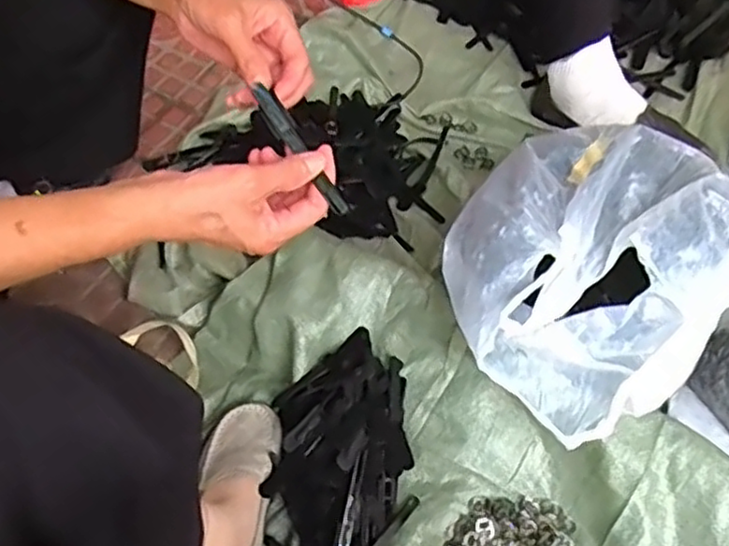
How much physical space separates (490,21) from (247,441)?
714 millimetres

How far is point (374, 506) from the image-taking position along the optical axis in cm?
67.6

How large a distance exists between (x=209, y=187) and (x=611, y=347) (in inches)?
15.99

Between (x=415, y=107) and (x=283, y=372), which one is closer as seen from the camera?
(x=283, y=372)

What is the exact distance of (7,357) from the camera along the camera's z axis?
374 millimetres

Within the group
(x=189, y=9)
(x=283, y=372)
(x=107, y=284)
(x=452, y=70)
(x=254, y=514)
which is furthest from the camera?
(x=452, y=70)

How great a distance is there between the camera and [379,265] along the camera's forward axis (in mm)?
767

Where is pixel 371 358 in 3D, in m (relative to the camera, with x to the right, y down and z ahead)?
(0.007, 0.090, 0.717)

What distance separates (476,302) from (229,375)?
0.979ft

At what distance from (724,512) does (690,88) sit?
0.575 metres

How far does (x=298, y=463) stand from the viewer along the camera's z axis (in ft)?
2.224

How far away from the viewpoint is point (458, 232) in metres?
0.713

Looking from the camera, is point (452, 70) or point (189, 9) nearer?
point (189, 9)

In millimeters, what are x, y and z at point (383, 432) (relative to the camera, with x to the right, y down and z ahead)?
(19, 162, 694)

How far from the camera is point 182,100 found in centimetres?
98.8

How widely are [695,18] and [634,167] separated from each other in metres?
0.387

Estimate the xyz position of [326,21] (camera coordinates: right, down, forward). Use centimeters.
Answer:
(-5.7, -37.6, 102.8)

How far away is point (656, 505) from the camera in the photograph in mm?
648

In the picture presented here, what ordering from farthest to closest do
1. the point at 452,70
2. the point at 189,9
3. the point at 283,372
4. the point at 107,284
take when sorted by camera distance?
the point at 452,70 > the point at 107,284 > the point at 283,372 > the point at 189,9

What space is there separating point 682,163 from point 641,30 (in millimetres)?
344

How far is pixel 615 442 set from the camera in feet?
2.131

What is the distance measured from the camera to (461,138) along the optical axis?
929 mm

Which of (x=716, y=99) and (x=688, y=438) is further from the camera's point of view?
(x=716, y=99)
